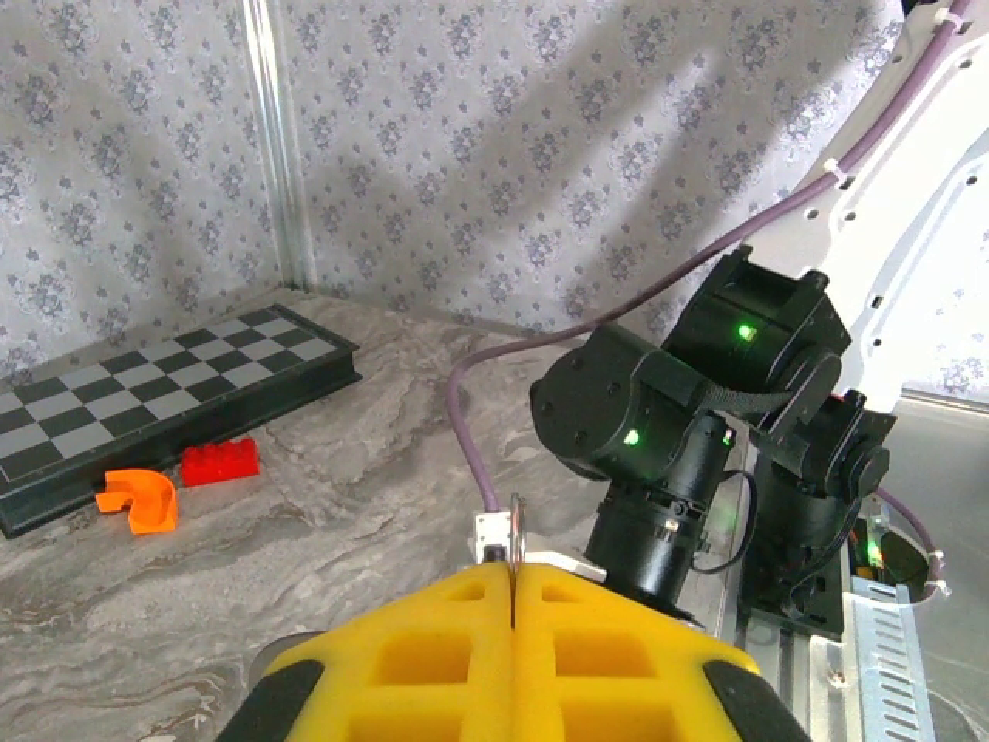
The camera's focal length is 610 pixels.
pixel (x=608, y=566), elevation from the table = 4.4 in.
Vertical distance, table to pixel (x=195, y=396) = 1.6 in.
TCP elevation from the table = 11.5 in.
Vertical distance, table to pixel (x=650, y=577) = 4.5 in.
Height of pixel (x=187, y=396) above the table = 1.6 in.
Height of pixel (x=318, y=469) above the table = 0.0 in.
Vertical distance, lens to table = 14.5 in.
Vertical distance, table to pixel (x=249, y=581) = 0.0 in.
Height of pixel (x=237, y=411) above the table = 1.0 in.
